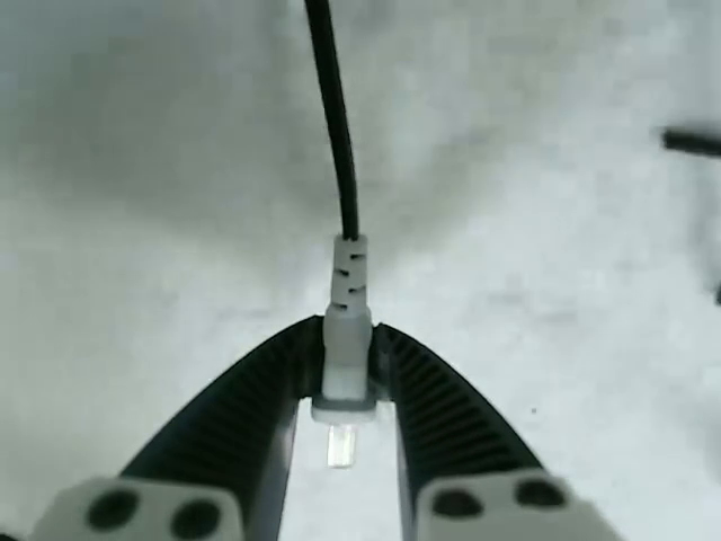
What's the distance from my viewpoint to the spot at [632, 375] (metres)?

approx. 0.155 m

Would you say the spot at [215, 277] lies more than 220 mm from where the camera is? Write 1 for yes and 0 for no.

0

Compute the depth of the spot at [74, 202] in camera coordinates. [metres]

approx. 0.137 m

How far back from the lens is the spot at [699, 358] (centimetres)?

approx. 15.1 cm

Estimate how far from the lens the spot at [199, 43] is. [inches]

approx. 4.6 in

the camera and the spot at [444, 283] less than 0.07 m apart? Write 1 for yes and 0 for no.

0

